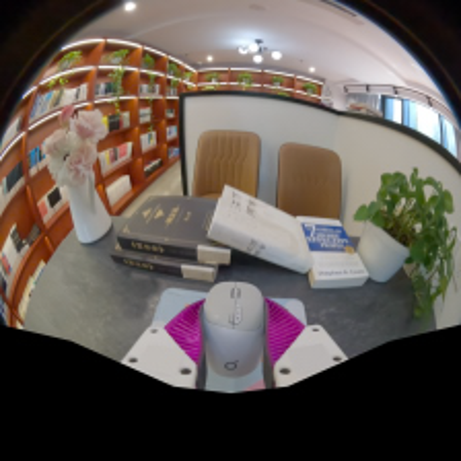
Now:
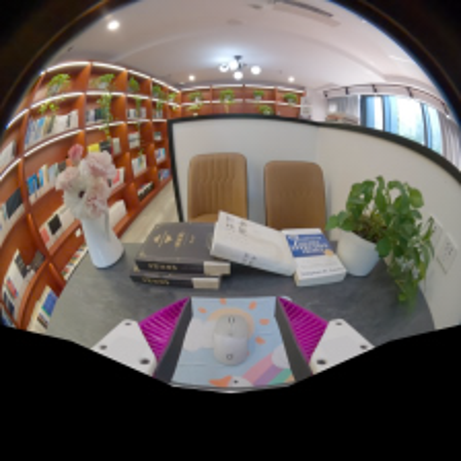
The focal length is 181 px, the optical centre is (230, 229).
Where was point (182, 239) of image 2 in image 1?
[175, 215]
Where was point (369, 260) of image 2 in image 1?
[393, 265]
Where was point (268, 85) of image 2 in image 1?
[288, 73]
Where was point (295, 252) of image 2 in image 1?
[312, 244]
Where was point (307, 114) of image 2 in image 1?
[328, 101]
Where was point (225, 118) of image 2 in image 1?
[240, 95]
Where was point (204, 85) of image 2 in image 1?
[222, 67]
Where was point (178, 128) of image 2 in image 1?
[189, 102]
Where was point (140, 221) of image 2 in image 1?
[145, 197]
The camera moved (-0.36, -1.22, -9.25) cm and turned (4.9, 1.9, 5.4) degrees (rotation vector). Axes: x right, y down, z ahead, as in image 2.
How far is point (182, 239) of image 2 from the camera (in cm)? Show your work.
Match in image 1: (175, 215)
Lens distortion: small
Without the rotation = (175, 215) rotated by (-4.9, -1.9, -5.4) degrees = (168, 236)
Shift in x = 168 - 182 = -14 px
Pixels from centre = 168 - 230 = -62 px
Depth = (focal length × move right - pixels from centre × move ahead) / shift = (181 × (-0.36) - (-62) × (-9.25)) / (-14) = (-65.16 - 573.5) / (-14) = -638.66 / (-14) = 45.6 cm
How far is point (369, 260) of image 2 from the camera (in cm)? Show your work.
Match in image 1: (393, 265)
Lens distortion: too large to triangulate
Depth ≈ 35.4 cm
